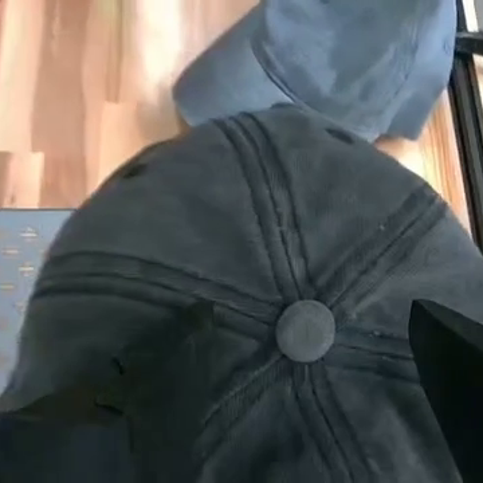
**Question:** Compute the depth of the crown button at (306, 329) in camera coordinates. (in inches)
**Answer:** Somewhere near 4.1 in.

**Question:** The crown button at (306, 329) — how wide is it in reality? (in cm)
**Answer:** I'd estimate 1.4 cm.

